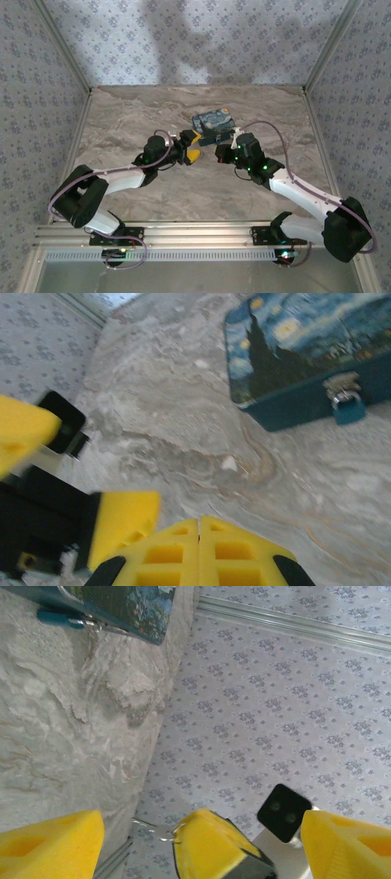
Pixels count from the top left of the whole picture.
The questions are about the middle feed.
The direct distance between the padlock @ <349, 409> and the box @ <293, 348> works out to 7.2 cm.
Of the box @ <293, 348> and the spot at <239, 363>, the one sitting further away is the spot at <239, 363>.
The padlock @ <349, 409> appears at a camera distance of 20.4 cm.
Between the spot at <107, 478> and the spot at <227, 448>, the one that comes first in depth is the spot at <227, 448>.
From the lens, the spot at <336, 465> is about 21.7 cm away.
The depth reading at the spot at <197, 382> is 37.2 cm.
